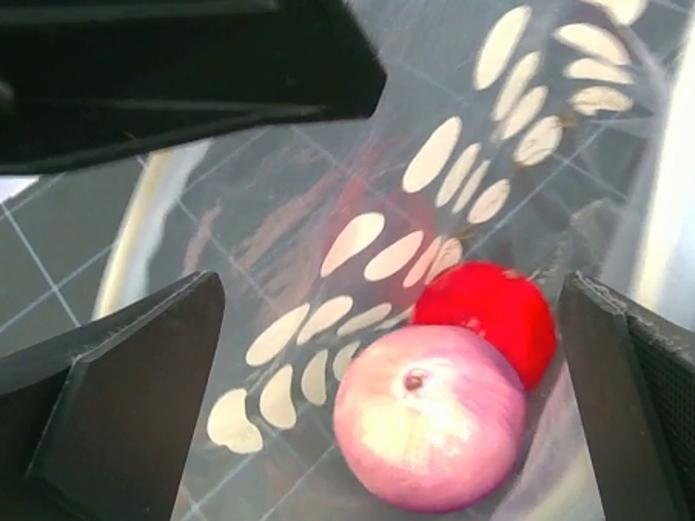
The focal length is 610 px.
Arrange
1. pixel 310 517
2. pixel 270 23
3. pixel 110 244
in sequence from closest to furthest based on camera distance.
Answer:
pixel 270 23 → pixel 310 517 → pixel 110 244

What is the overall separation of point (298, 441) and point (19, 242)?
29.5 cm

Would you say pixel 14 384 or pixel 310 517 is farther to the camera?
pixel 310 517

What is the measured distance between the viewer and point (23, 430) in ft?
0.256

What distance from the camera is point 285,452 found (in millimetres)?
358

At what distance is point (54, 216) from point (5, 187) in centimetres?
6.9

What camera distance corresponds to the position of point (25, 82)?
8.8cm

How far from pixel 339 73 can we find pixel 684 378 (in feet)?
0.270

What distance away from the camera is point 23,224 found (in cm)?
50.8

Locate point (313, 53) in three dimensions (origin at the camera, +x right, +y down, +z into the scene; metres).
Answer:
(-0.006, -0.039, 0.113)

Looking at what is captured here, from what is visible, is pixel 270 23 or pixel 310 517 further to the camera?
pixel 310 517

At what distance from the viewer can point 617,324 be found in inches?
4.38

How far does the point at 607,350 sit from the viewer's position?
0.116 m

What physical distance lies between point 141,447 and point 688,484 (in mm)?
89

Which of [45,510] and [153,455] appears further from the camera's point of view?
[153,455]

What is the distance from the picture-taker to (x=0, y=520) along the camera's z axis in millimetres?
75

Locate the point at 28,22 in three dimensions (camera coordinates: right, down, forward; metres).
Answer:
(-0.042, -0.032, 0.081)

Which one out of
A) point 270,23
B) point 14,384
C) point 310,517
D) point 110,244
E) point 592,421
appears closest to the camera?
point 14,384

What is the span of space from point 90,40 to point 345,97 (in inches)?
2.03

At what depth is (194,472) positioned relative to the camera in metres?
0.366

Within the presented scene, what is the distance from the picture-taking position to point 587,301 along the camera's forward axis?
0.418 ft

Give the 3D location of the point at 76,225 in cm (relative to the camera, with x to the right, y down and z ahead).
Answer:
(-21.3, -2.8, 49.3)

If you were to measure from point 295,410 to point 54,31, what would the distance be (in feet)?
1.009
